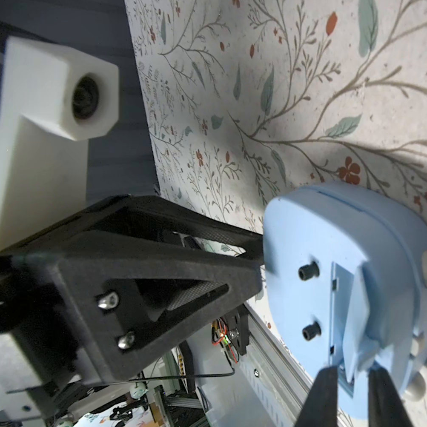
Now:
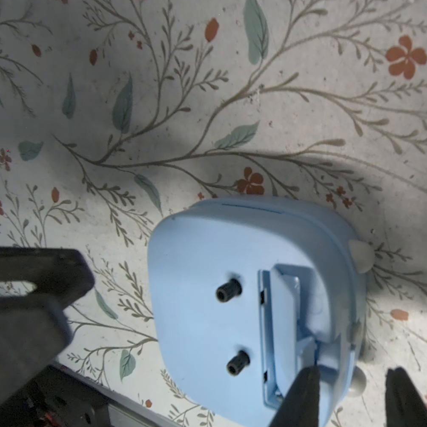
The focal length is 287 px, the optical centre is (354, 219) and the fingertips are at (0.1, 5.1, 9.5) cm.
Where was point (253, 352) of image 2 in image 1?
[323, 327]
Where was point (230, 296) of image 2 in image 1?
[308, 277]
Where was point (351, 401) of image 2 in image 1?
[414, 400]
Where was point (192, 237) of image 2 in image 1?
[287, 218]
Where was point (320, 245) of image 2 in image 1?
[388, 252]
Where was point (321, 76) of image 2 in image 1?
[424, 70]
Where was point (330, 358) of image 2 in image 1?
[384, 358]
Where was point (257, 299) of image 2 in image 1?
[329, 285]
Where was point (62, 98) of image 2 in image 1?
[233, 84]
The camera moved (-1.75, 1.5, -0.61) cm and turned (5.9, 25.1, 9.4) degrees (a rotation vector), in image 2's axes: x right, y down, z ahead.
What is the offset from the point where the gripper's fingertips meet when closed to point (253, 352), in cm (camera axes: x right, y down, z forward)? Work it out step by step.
Match in image 1: (323, 327)
Lens distortion: small
With the camera's turn undone = (323, 327) rotated by (-5.9, -25.1, -9.4) degrees = (201, 398)
Disparity in x = 201 - 253 = -52 px
Pixels from centre = 201 - 354 = -153 px
Depth = (focal length * move right - pixels from centre * move ahead) / disparity = (287 * (-1.75) - (-153) * (-0.61)) / (-52) = (-502.25 - 93.33) / (-52) = -595.58 / (-52) = 11.5 cm
Right of the camera ≈ -4.0 cm
Down from the camera ≈ 4.9 cm
Offset = (right, down, depth) - fingertips = (-4.0, 4.9, 11.5) - (0.1, 5.1, 9.5) = (-4.1, -0.2, 2.0) cm
Between the fingers? no
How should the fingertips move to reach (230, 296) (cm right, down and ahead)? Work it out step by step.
Match in image 1: (308, 277)
Lens distortion: small
With the camera's turn undone = (308, 277) rotated by (-5.9, -25.1, -9.4) degrees = (172, 343)
Disparity in x = 172 - 230 = -58 px
Pixels from centre = 172 - 354 = -182 px
Depth = (focal length * move right - pixels from centre * move ahead) / disparity = (287 * (-1.75) - (-182) * (-0.61)) / (-58) = (-502.25 - 111.02) / (-58) = -613.27 / (-58) = 10.6 cm
Right of the camera = (x - centre x) * depth / focal length = (230 - 354) * 10.6 / 287 = -4.6 cm
Down from the camera = (y - centre y) * depth / focal length = (296 - 219) * 10.6 / 287 = 2.8 cm
Offset = (right, down, depth) - fingertips = (-4.6, 2.8, 10.6) - (0.1, 5.1, 9.5) = (-4.7, -2.3, 1.1) cm
Between the fingers? no
